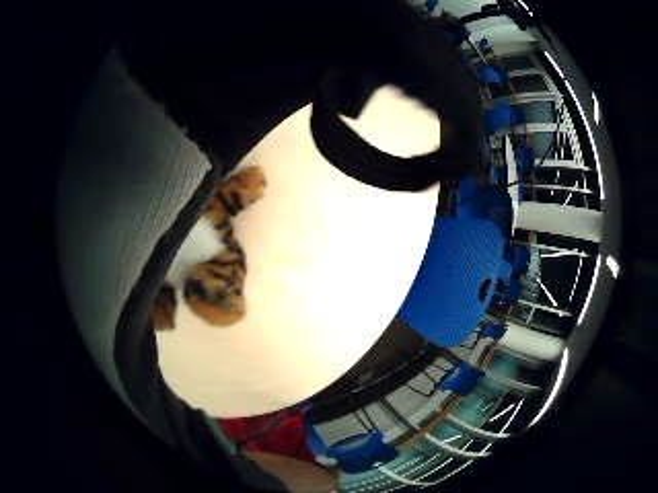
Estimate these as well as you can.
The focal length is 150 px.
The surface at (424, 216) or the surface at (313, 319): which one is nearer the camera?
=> the surface at (313, 319)
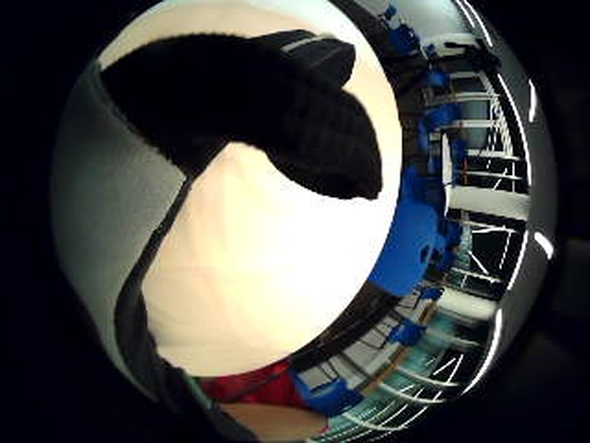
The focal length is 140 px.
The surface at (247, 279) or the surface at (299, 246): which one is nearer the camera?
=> the surface at (247, 279)
